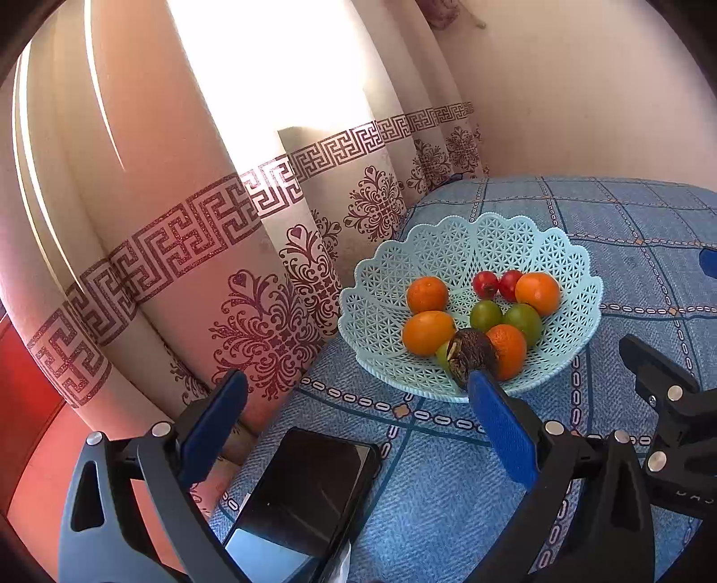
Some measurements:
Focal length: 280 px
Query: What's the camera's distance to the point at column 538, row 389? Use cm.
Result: Approximately 15.3 cm.
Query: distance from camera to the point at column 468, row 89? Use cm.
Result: Maybe 80.9 cm.
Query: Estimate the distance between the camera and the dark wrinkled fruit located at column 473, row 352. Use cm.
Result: 14.6 cm from the camera.
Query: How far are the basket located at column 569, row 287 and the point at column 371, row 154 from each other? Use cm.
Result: Roughly 34.1 cm in a straight line.
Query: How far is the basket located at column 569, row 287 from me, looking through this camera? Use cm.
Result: 17.5 cm from the camera.
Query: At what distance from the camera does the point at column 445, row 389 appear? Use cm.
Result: The point at column 445, row 389 sits about 16.9 cm away.
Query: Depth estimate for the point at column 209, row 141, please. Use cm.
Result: About 15.8 cm from the camera.
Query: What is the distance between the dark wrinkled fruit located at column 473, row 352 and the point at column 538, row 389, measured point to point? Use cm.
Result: About 6.9 cm apart.
